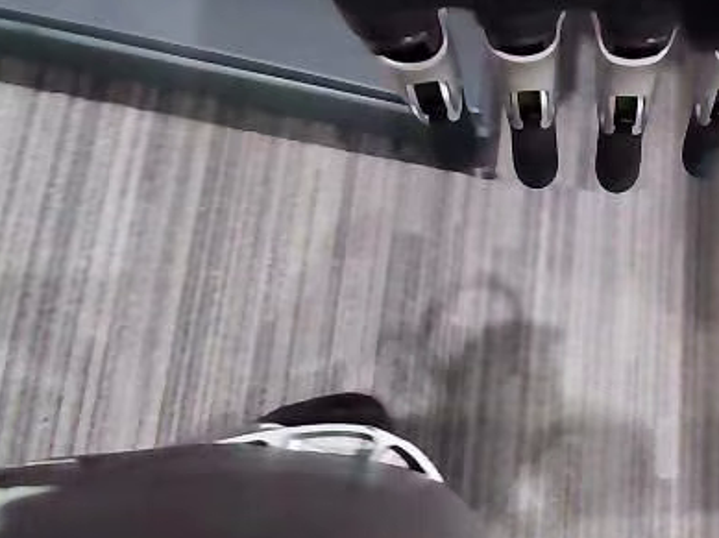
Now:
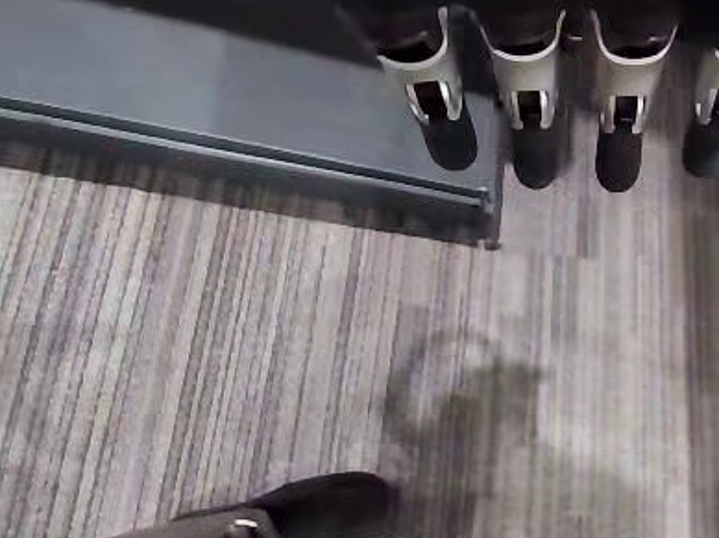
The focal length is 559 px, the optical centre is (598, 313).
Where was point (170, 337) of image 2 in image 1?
[167, 256]
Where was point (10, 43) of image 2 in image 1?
out of view
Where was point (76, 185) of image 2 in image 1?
[70, 101]
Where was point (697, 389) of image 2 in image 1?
[693, 325]
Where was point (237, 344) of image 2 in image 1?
[233, 266]
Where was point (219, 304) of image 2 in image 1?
[213, 224]
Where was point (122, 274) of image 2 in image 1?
[118, 192]
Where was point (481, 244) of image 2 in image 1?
[478, 173]
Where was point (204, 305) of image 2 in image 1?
[199, 226]
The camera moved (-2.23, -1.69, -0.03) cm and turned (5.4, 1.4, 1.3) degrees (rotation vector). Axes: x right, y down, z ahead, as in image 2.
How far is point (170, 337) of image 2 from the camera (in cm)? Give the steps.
Match in image 1: (167, 256)
Lens distortion: small
Without the rotation = (167, 256) rotated by (-5.4, -1.4, -1.3) degrees = (146, 318)
Parallax in x = 146 - 170 = -24 px
Pixels from centre = 146 - 598 = -452 px
Depth = (focal length * move right - pixels from centre * move ahead) / parallax = (559 * (-2.23) - (-452) * (-0.03)) / (-24) = (-1246.57 - 13.56) / (-24) = -1260.13 / (-24) = 52.5 cm
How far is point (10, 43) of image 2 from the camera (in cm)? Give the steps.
Match in image 1: out of view, so can't triangulate
Estimated depth ~ 42.3 cm
